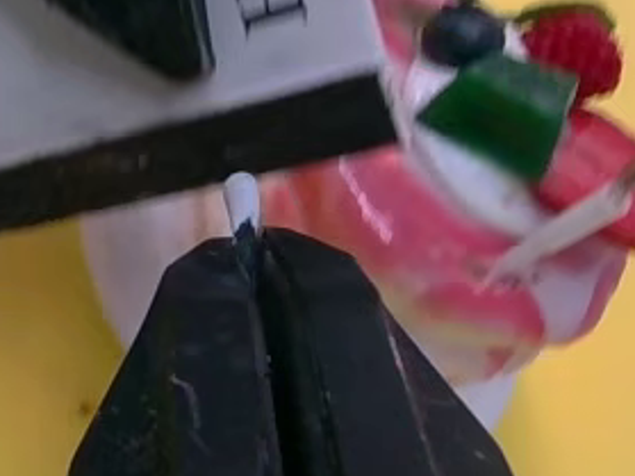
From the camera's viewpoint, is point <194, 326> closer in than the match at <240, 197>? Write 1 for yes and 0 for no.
1
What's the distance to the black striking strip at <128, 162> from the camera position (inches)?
Close to 4.5 in.
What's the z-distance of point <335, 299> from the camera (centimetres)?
I'd say 8.1 cm.
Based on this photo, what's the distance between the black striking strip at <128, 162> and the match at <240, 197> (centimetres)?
It's about 1.6 cm.
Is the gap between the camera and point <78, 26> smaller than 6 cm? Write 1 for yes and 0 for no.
0
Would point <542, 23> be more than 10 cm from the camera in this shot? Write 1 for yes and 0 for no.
1
